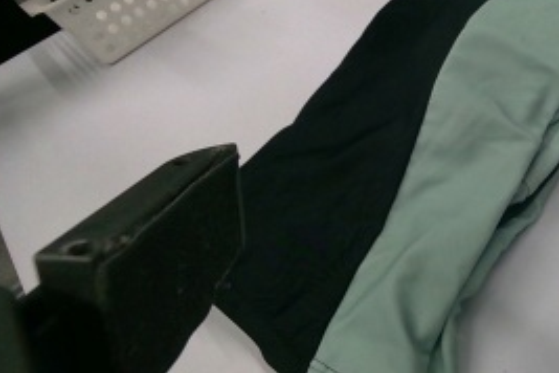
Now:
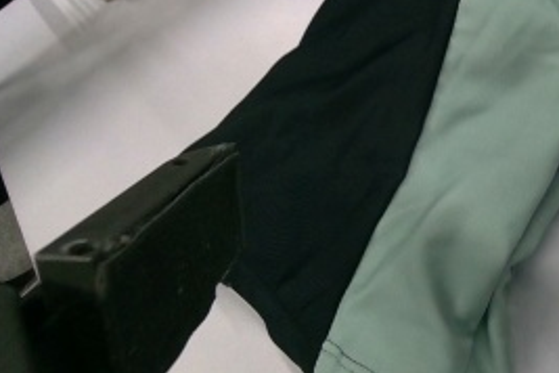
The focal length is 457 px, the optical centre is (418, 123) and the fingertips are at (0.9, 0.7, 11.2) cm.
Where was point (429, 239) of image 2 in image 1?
[399, 277]
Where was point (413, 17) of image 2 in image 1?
[394, 108]
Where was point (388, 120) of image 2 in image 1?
[370, 185]
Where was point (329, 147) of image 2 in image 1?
[322, 205]
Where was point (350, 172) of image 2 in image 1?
[338, 225]
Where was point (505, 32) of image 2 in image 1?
[462, 124]
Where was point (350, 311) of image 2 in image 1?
[335, 334]
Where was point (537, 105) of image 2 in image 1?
[483, 179]
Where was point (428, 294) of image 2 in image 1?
[397, 319]
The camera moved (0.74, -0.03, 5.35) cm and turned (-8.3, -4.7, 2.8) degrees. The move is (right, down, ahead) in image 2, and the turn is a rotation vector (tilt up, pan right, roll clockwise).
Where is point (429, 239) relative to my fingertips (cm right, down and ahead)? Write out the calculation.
Same point in image 1: (399, 277)
Lens distortion: small
Corrected for the turn = (399, 277) rotated by (8.3, 4.7, -2.8) degrees = (442, 206)
Disparity in y = 206 − 239 = -33 px
Pixels from centre = 206 − 123 = 83 px
Depth = (focal length × move down − pixels from centre × move ahead) ÷ disparity = (457 × (-0.03) − 83 × 5.35) ÷ (-33) = (-13.71 − 444.05) ÷ (-33) = -457.76 ÷ (-33) = 13.9 cm
Right of the camera = (x − centre x) × depth ÷ focal length = (429 − 418) × 13.9 ÷ 457 = 0.3 cm
Down from the camera = (y − centre y) × depth ÷ focal length = (239 − 123) × 13.9 ÷ 457 = 3.5 cm
From the fingertips = (right, down, depth) − fingertips = (0.3, 3.5, 13.9) − (0.9, 0.7, 11.2) = (-0.6, 2.8, 2.7) cm
Between the fingers? no
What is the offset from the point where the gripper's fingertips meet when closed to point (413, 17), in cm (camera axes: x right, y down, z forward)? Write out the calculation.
Same point in image 1: (394, 108)
Lens distortion: small
Corrected for the turn = (394, 108) rotated by (8.3, 4.7, -2.8) degrees = (429, 41)
Disparity in y = 41 − 17 = 24 px
Pixels from centre = 41 − 123 = -82 px
Depth = (focal length × move down − pixels from centre × move ahead) ÷ disparity = (457 × (-0.03) − (-82) × 5.35) ÷ 24 = (-13.71 − (-438.7)) ÷ 24 = 424.99 ÷ 24 = 17.7 cm
Right of the camera = (x − centre x) × depth ÷ focal length = (413 − 418) × 17.7 ÷ 457 = -0.2 cm
Down from the camera = (y − centre y) × depth ÷ focal length = (17 − 123) × 17.7 ÷ 457 = -4.1 cm
From the fingertips = (right, down, depth) − fingertips = (-0.2, -4.1, 17.7) − (0.9, 0.7, 11.2) = (-1.1, -4.8, 6.5) cm
Between the fingers? no
